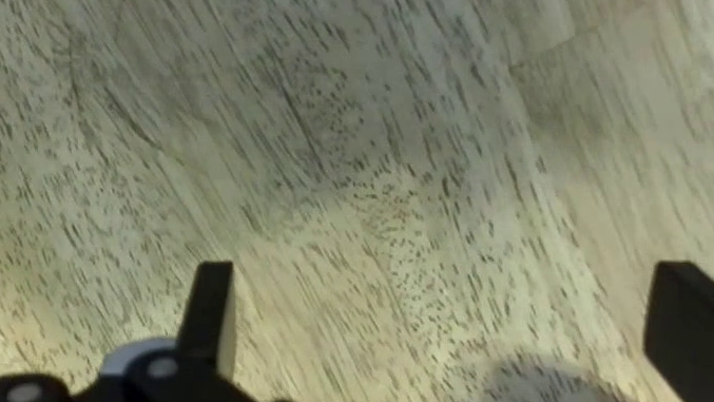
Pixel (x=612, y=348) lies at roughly 27 centimeters from the camera.
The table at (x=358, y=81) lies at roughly 25 centimeters from the camera.
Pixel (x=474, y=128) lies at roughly 25 centimeters from the camera.
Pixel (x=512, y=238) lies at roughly 26 centimeters from the camera.
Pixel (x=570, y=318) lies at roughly 27 centimeters from the camera.
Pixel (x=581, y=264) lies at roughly 26 centimeters from the camera.
